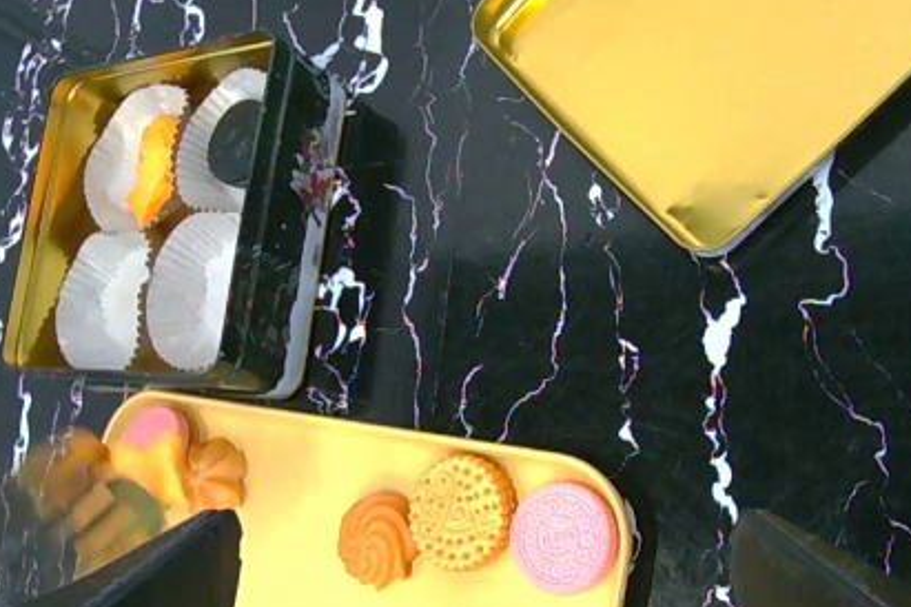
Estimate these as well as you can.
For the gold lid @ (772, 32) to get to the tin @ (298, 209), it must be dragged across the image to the left.
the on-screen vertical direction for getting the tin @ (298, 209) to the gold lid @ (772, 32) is up
